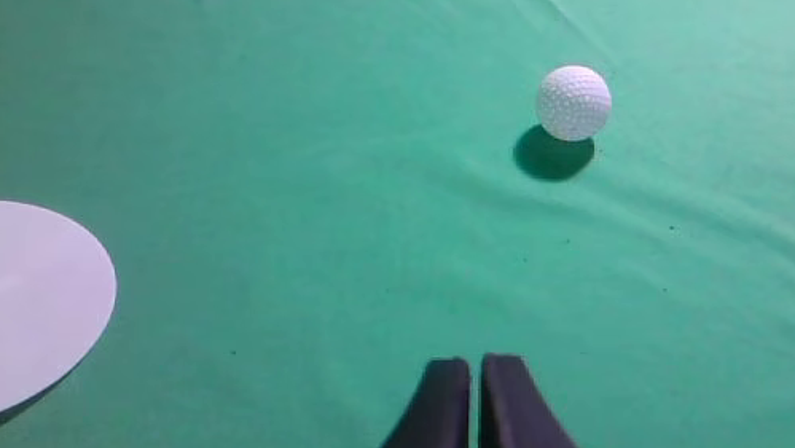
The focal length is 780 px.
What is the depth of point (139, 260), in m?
0.35
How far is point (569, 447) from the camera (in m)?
0.09
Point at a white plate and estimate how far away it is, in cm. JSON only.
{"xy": [35, 278], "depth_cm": 33.3}
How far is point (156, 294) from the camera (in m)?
0.34
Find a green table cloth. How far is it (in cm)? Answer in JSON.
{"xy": [268, 85], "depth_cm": 45.3}
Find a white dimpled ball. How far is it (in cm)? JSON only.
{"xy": [572, 101], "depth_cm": 40.0}
